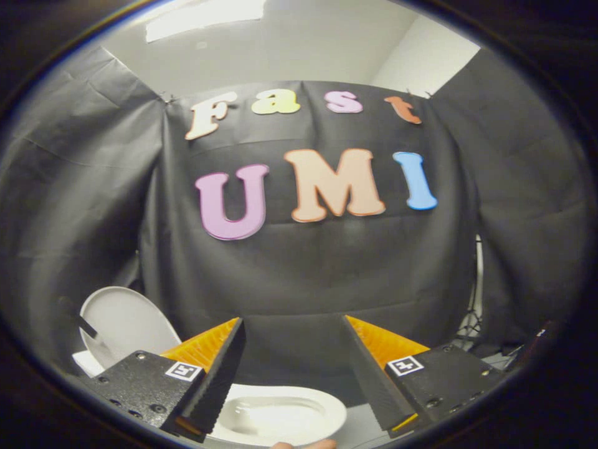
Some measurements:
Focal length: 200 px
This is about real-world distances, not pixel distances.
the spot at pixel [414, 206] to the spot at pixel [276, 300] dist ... 63 centimeters
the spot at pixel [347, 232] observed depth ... 63 centimeters
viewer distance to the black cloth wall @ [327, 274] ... 59 centimeters
